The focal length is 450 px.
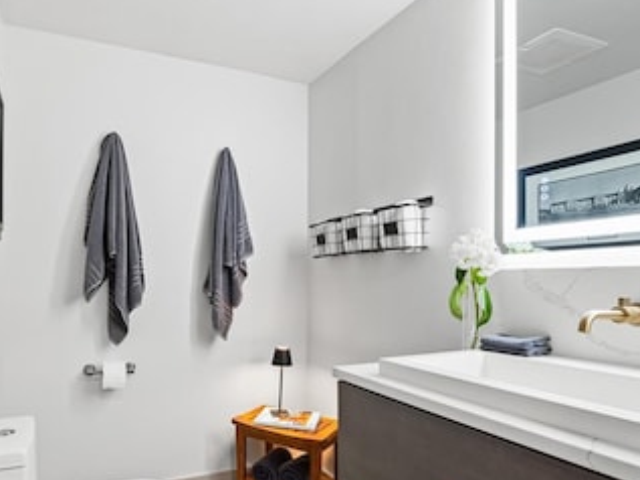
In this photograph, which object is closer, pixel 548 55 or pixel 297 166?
pixel 548 55

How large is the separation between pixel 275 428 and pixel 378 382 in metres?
1.04

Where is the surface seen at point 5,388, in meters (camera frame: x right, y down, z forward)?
(-1.48, 0.70, 1.81)

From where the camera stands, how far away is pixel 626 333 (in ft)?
4.47

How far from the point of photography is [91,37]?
2.16 m

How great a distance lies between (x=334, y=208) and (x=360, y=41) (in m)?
0.83

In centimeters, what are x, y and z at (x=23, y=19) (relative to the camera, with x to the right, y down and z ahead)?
(-138, -101, 196)

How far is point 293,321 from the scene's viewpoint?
2.68 metres

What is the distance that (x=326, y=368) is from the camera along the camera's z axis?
2.51m

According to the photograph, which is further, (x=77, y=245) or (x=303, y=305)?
(x=303, y=305)

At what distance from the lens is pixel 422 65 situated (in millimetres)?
2079

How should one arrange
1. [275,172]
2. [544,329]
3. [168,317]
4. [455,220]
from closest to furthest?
[544,329] < [455,220] < [168,317] < [275,172]

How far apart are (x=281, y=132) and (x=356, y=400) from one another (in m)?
1.84

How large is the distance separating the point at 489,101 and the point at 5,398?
7.80 ft

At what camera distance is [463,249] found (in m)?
1.60

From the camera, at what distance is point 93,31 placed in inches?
83.3

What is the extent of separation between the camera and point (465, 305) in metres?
1.74

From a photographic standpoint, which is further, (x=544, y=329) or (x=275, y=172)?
(x=275, y=172)

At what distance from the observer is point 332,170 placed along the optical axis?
2.60 m

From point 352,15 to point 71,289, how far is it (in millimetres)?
1837

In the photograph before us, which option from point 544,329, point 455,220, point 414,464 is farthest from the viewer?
point 455,220

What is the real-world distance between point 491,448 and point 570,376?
514 mm

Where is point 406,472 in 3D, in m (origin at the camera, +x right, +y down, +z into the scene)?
(0.20, 0.58, 1.11)
